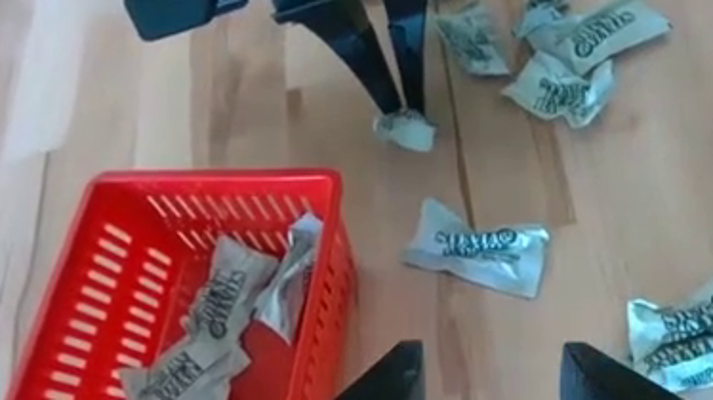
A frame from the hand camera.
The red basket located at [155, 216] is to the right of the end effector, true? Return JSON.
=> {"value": false}
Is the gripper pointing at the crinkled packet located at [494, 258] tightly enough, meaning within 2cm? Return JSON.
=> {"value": false}
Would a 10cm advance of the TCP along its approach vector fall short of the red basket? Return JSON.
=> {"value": true}
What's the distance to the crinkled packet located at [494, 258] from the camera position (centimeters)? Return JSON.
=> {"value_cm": 26.1}
